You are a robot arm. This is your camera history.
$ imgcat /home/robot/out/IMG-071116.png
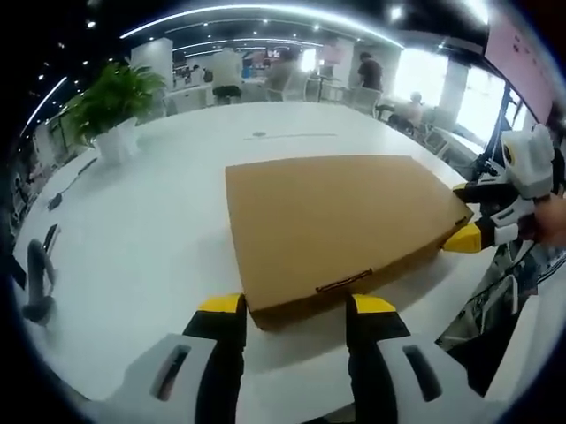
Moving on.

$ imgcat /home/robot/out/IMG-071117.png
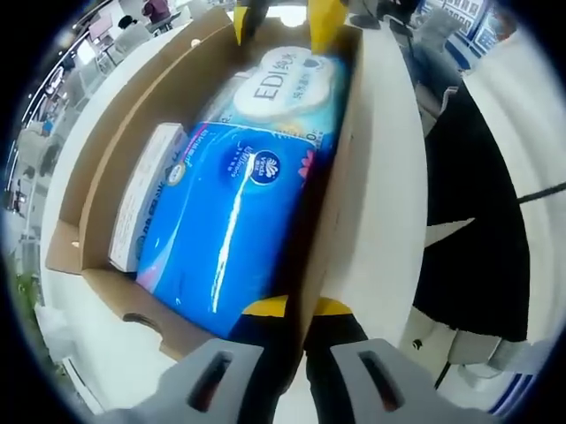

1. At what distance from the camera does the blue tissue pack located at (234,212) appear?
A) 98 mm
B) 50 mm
A
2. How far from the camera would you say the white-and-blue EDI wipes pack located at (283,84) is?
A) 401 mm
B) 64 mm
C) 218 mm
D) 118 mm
D
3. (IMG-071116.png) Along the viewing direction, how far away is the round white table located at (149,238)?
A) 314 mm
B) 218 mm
B
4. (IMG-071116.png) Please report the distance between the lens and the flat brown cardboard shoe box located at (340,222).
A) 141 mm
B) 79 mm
A
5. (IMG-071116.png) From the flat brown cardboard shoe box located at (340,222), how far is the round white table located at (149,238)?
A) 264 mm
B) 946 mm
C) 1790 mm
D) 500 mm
A
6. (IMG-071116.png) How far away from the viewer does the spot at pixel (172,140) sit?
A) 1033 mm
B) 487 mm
B
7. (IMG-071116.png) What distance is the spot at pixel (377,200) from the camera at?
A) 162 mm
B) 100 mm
A
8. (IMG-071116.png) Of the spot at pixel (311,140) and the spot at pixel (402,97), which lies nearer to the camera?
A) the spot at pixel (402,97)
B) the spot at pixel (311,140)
B
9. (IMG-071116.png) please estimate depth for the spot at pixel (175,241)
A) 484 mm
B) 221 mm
B
